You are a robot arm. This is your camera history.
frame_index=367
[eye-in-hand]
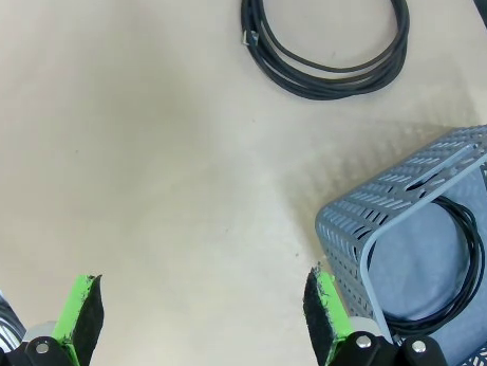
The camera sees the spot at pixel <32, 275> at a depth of 320 mm.
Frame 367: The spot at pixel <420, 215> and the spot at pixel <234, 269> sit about 193 mm from each other.
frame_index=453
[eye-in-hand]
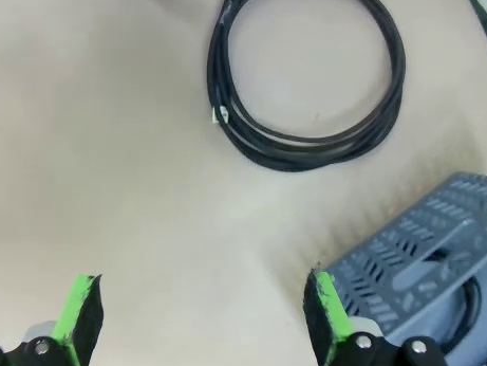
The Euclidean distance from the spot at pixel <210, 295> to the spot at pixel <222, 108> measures 161 mm.
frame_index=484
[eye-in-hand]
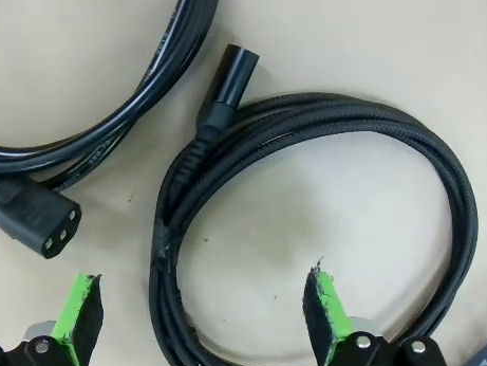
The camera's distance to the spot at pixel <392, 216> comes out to 174 mm.
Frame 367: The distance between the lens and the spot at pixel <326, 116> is 340 mm.
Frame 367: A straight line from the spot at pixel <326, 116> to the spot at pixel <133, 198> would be 187 mm long.
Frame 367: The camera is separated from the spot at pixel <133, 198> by 325 mm.
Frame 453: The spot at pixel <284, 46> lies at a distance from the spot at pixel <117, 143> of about 152 mm.
